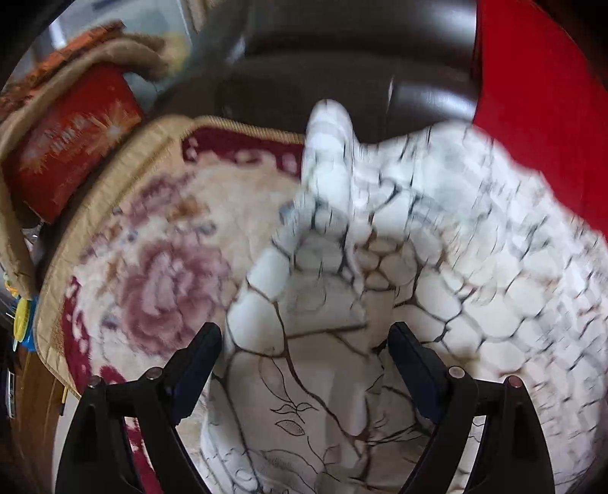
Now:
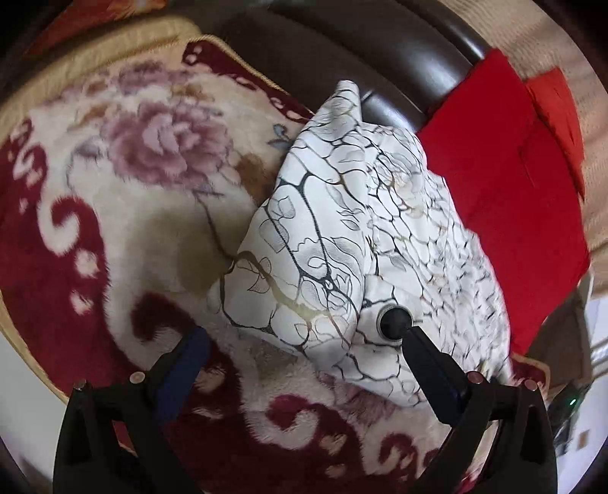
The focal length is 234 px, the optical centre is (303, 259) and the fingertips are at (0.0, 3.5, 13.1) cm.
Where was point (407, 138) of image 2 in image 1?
[454, 150]
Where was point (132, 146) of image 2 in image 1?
[134, 313]
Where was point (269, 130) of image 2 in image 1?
[274, 222]
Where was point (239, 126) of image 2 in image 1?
[236, 235]
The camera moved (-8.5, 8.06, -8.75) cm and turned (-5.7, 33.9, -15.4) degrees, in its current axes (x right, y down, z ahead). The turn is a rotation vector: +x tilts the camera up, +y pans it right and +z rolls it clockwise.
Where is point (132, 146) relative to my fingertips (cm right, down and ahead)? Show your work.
Match in image 1: (134, 313)
Lens distortion: too large to triangulate
Depth by eye ≈ 14.9 cm
Right of the camera ≈ -15.3 cm
Down from the camera ≈ -10.2 cm
From the fingertips = (right, down, depth) − fingertips = (-15.3, -10.2, 14.9) − (0.0, 3.5, 13.1) = (-15.3, -13.7, 1.8) cm
Between the fingers? no
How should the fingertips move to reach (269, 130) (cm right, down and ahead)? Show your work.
Match in image 1: (274, 222)
Lens distortion: large, but it has little effect on this depth
With the camera's turn undone = (274, 222) rotated by (5.7, -33.9, 15.4) degrees = (119, 151)
Shift in x = 119 − 269 = -150 px
Pixels from centre = 119 − 303 = -184 px
Depth = (focal length × move right − pixels from centre × move ahead) ÷ shift = (234 × (-8.5) − (-184) × (-8.75)) ÷ (-150) = (-1989 − 1610) ÷ (-150) = -3599 ÷ (-150) = 24.0 cm
Right of the camera ≈ -3.9 cm
Down from the camera ≈ -14.9 cm
From the fingertips = (right, down, depth) − fingertips = (-3.9, -14.9, 24.0) − (0.0, 3.5, 13.1) = (-3.9, -18.4, 10.9) cm
Between the fingers? no
